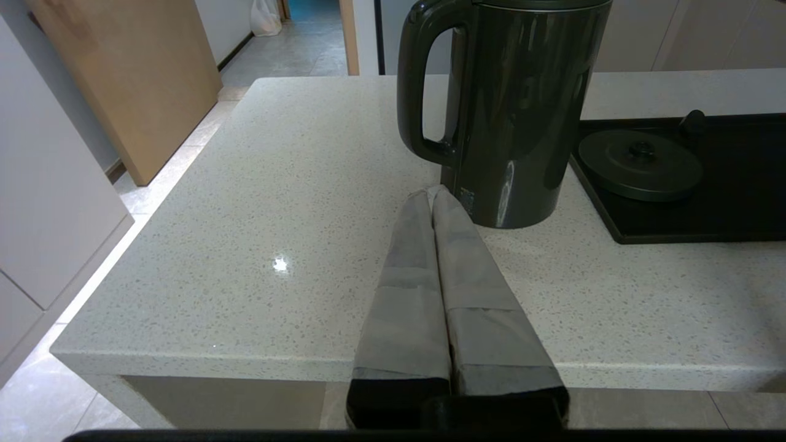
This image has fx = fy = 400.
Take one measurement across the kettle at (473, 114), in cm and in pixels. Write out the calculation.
True size ≈ 17.2 cm
Opposite edges: (397, 114), (579, 114)
Size in pixels = 579 − 397 = 182 px
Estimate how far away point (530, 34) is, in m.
0.313
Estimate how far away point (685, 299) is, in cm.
36.6
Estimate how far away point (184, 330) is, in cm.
36.4
